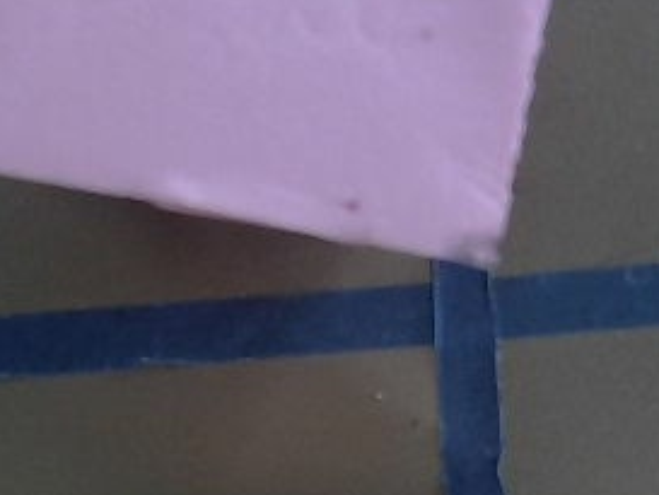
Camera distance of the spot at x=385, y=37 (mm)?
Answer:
The depth is 108 millimeters.
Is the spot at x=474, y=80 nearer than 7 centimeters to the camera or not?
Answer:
no
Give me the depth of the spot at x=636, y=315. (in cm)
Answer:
Roughly 17.9 centimeters from the viewpoint.
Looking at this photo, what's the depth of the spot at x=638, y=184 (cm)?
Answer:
Somewhere near 17.7 centimeters.
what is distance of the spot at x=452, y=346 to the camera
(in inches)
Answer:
Roughly 6.9 inches.
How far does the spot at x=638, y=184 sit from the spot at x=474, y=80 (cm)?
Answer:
7.5 centimeters
